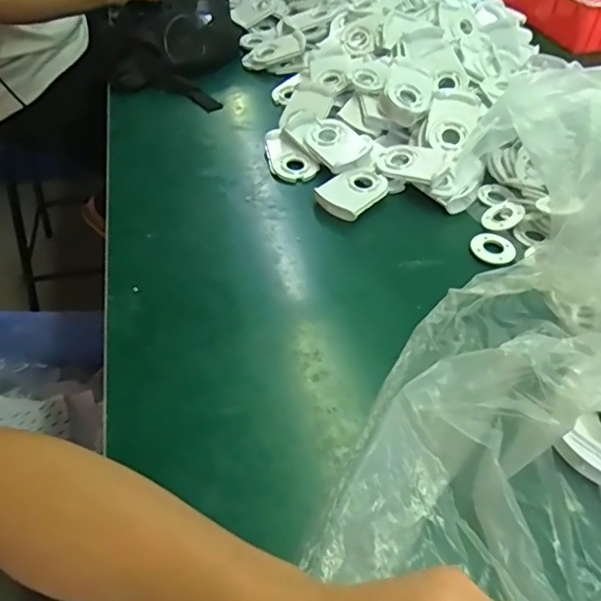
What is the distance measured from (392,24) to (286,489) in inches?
25.65

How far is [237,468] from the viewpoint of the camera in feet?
1.249

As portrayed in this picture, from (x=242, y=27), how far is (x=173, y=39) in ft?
0.634

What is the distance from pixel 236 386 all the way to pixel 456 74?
0.510 metres

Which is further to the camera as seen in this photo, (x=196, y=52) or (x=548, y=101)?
(x=196, y=52)

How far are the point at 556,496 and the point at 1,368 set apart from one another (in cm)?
123.0

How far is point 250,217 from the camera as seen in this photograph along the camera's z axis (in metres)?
0.566

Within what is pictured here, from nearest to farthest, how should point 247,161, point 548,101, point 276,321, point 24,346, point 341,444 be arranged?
point 341,444 → point 276,321 → point 548,101 → point 247,161 → point 24,346

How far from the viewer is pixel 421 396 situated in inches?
14.95

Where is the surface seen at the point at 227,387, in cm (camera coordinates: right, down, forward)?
(-5.7, 6.8, 42.7)

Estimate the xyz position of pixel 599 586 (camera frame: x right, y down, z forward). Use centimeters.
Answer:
(18.6, 17.8, 32.9)

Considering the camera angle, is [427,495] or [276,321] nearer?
[427,495]

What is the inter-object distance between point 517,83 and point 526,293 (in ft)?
0.805

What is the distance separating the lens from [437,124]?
0.627 metres

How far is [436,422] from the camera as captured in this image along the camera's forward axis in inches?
14.68

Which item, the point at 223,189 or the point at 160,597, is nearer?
the point at 160,597

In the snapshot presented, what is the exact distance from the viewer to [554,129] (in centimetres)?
54.6

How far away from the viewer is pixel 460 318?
0.468 m

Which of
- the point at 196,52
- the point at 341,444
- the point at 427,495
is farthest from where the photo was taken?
the point at 196,52

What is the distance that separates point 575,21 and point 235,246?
0.808m

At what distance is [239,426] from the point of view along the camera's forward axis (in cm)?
40.5

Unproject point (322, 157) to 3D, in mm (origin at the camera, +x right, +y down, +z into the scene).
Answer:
(27, -170, 632)

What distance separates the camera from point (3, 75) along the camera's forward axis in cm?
109.0
